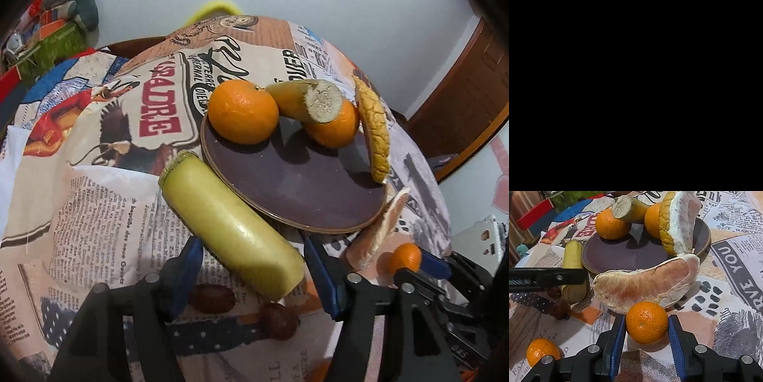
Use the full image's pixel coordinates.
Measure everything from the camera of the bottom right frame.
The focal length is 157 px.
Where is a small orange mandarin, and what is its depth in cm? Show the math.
Pixel: (647, 323)
Opposite edges: (645, 301), (649, 344)
Span in the image = sqrt((649 - 645)^2 + (344 - 301)^2) = 43 px
Physical span: about 3.3 cm
Depth = focal length * physical span / span in the image = 157 * 3.3 / 43 = 12.0 cm
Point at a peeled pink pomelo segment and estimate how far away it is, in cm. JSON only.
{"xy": [647, 283], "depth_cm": 14.4}
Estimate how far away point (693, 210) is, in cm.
17.6
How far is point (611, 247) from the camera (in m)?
0.25
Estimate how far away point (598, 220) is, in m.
0.24
